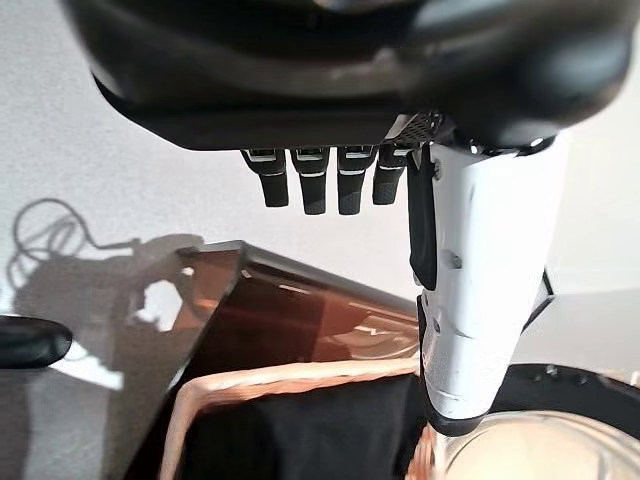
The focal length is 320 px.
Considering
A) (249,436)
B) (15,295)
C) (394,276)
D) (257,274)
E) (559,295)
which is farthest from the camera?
(559,295)

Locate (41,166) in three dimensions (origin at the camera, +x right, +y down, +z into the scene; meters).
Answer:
(-0.414, -0.101, 0.456)

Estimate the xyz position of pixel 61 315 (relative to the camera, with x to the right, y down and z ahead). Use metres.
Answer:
(-0.377, 0.113, 0.448)

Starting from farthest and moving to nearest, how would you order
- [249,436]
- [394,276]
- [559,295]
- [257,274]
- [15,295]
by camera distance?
[559,295] > [394,276] > [15,295] > [257,274] > [249,436]

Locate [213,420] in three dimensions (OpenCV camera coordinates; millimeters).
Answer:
(-69, 112, 192)

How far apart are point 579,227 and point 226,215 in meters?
1.24

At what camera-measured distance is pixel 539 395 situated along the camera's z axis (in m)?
0.38

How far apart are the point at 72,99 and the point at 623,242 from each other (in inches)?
61.90

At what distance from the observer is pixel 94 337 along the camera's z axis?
0.47 metres

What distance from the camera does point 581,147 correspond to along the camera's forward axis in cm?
105.0

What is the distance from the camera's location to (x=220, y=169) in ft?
2.04

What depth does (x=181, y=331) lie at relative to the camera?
53.5cm

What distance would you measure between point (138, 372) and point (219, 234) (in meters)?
0.26

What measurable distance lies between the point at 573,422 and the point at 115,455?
1.961 ft

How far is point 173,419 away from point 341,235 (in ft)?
2.07

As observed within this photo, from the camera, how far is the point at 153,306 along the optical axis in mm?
517

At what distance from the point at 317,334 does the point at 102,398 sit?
0.37m

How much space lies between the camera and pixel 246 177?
2.146ft

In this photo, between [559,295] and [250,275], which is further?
[559,295]

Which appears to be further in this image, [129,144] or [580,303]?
[580,303]

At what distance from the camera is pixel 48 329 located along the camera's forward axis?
42.2 centimetres

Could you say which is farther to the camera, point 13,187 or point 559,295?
point 559,295

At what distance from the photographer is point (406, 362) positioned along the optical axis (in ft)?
0.96
